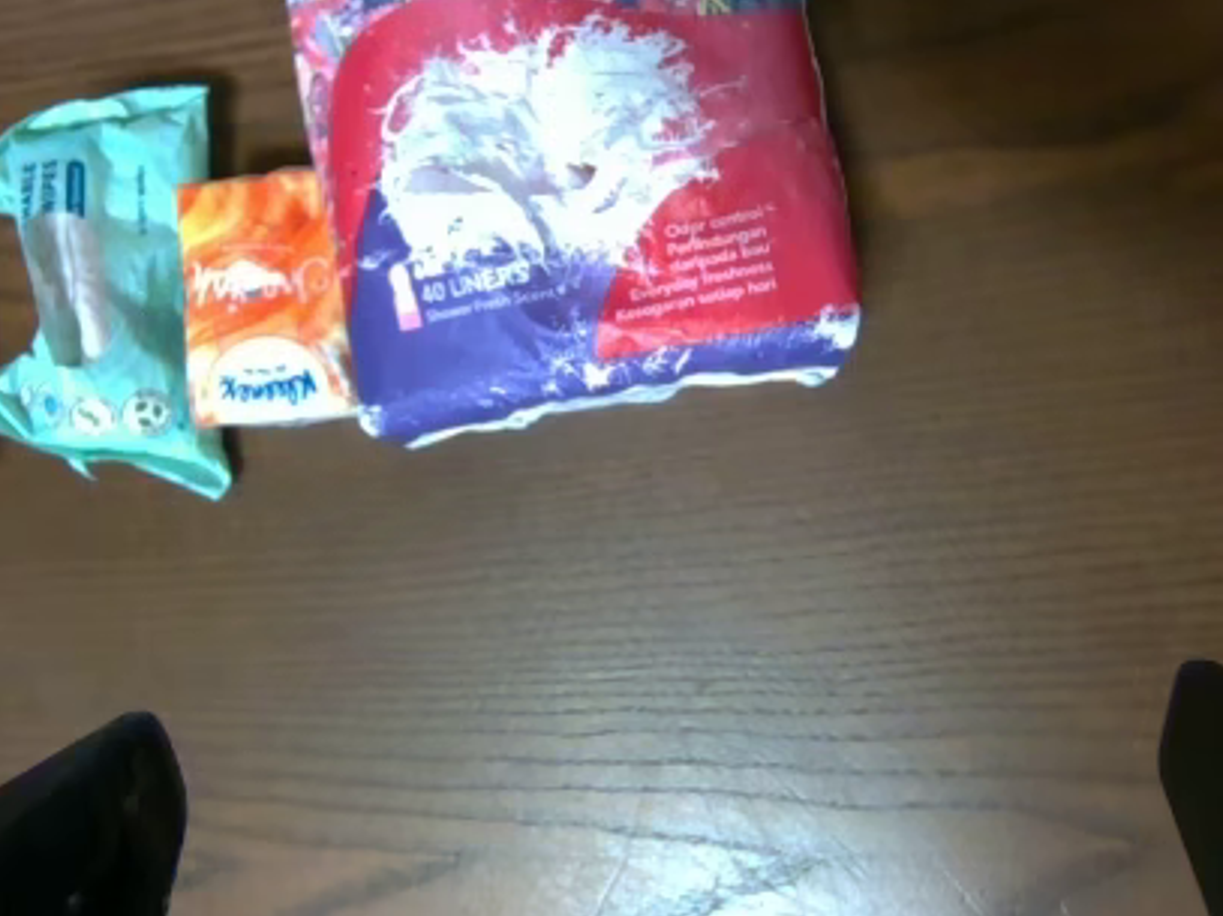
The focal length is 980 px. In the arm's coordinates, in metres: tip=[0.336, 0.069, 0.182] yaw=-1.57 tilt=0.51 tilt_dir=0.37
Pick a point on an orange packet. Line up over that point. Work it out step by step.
Orange packet: pixel (268, 346)
Going straight down, the gripper lands at: (775, 566)
Gap right in the picture ≈ -0.139 m
Gap up in the picture ≈ 0.062 m
Picture right, in the arm's axes = (cos(yaw), sin(yaw)) = (cos(-1.57), sin(-1.57)) = (0.001, -1.000)
Picture up, in the arm's axes = (-sin(yaw), cos(yaw)) = (1.000, 0.001)
Move = gap right · picture right + gap up · picture up = -0.139 · (0.001, -1.000) + 0.062 · (1.000, 0.001) = (0.062, 0.139) m
Target = tip + move = (0.336, 0.069) + (0.062, 0.139) = (0.398, 0.208) m
Length of the move = √(0.062² + 0.139²) = 0.152 m
Lined up before moving (within 0.02 m)? 0.152 ≥ 0.02, so no
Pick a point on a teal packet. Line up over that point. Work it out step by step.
Teal packet: pixel (82, 172)
Going straight down, the gripper lands at: (775, 566)
Gap right in the picture ≈ -0.199 m
Gap up in the picture ≈ 0.114 m
Picture right, in the arm's axes = (cos(yaw), sin(yaw)) = (cos(-1.57), sin(-1.57)) = (0.001, -1.000)
Picture up, in the arm's axes = (-sin(yaw), cos(yaw)) = (1.000, 0.001)
Move = gap right · picture right + gap up · picture up = -0.199 · (0.001, -1.000) + 0.114 · (1.000, 0.001) = (0.114, 0.199) m
Target = tip + move = (0.336, 0.069) + (0.114, 0.199) = (0.450, 0.268) m
Length of the move = √(0.114² + 0.199²) = 0.229 m
Lined up before moving (within 0.02 m)? 0.229 ≥ 0.02, so no
